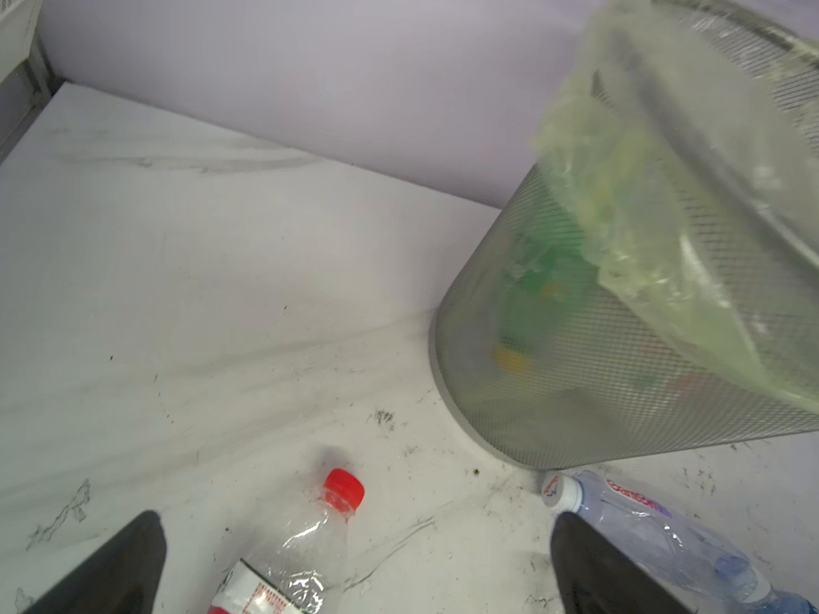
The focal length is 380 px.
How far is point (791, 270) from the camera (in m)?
0.134
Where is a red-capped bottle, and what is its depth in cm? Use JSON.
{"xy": [278, 596], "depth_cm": 24.4}
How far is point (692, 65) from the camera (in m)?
0.144
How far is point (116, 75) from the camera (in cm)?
46.3
